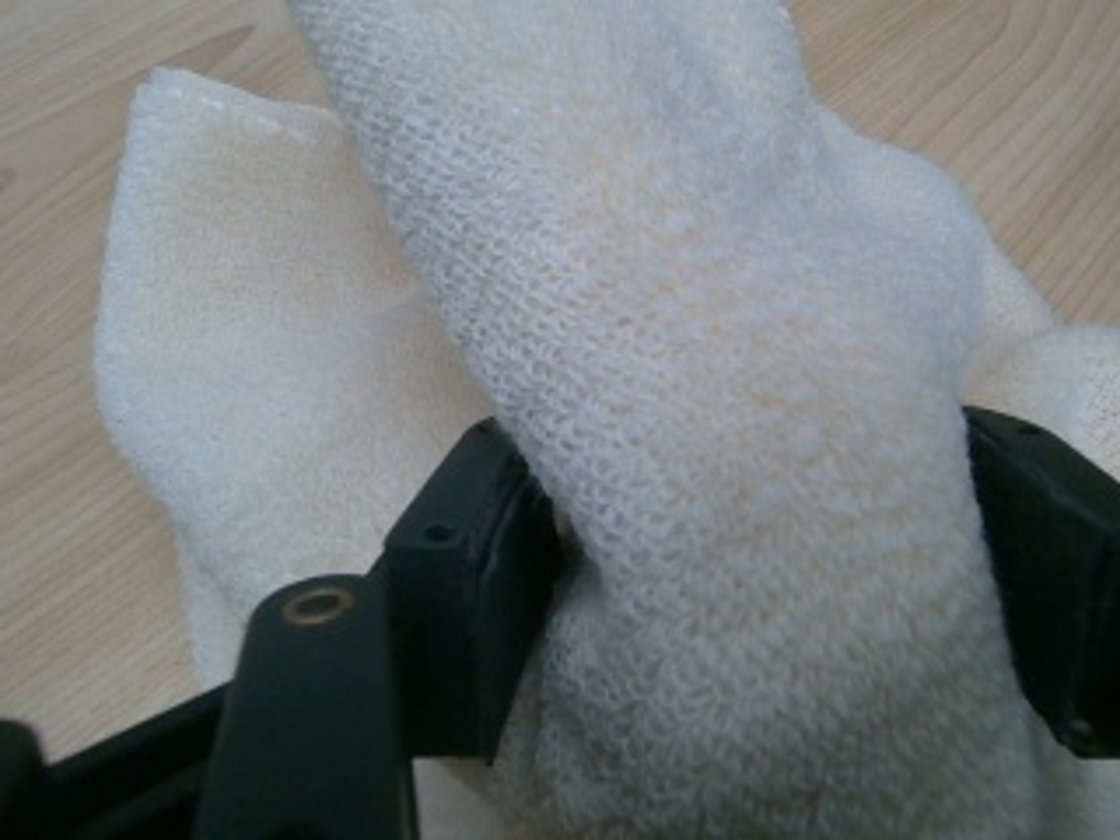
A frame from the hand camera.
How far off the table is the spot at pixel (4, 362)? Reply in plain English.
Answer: The spot at pixel (4, 362) is 0.0 cm above the table.
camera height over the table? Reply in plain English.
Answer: The camera is 17.9 cm above the table.
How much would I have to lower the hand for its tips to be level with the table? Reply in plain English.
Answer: The fingertips are 7.1 cm off the table.
